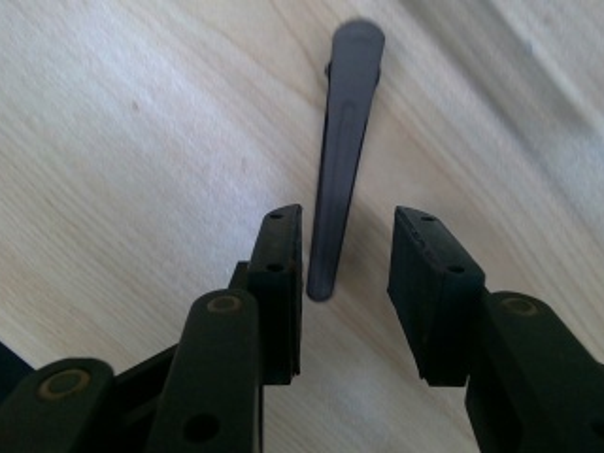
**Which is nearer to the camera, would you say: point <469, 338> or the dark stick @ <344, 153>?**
point <469, 338>

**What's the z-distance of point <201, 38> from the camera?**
approx. 11.1 cm

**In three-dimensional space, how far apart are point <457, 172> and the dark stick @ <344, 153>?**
approx. 3.3 cm

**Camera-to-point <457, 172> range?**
approx. 11.4 cm

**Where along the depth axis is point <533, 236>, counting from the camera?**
approx. 11.7 cm

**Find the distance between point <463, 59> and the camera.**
approx. 10.7 cm

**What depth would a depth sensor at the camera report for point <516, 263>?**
approx. 11.9 cm

